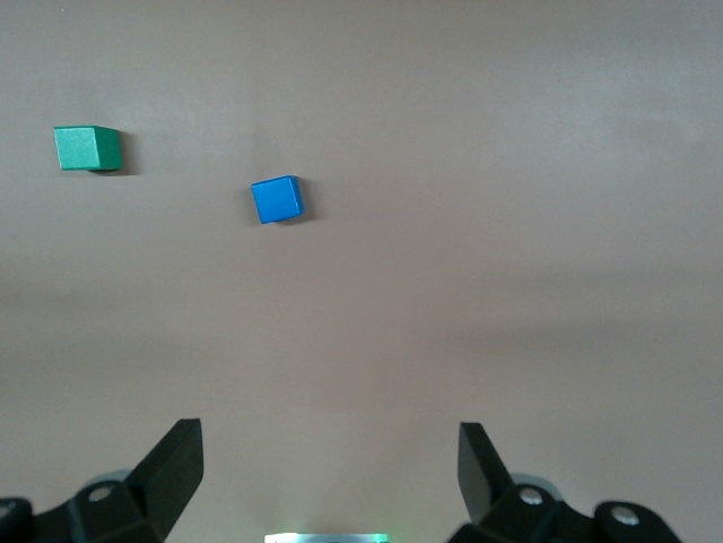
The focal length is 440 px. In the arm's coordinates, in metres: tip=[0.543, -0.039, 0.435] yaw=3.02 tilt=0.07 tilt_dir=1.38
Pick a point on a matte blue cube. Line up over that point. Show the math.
Matte blue cube: at (277, 197)
Spot straight below the gripper: (354, 257)
Error right in the image ≈ -0.092 m
Error up in the image ≈ 0.082 m
Image right, in the arm's axes = (cos(yaw), sin(yaw)) = (cos(3.02), sin(3.02)) = (-0.993, 0.121)
Image up, in the arm's axes = (-sin(yaw), cos(yaw)) = (-0.121, -0.993)
Move = error right × image right + error up × image up = -0.092 × (-0.993, 0.121) + 0.082 × (-0.121, -0.993) = (0.081, -0.093) m
Goal = tip + move = (0.543, -0.039) + (0.081, -0.093) = (0.624, -0.132) m
Distance to move = √(0.081² + (-0.093)²) = 0.123 m
Lined up before the move (within 0.02 m)? 0.123 ≥ 0.02, so no
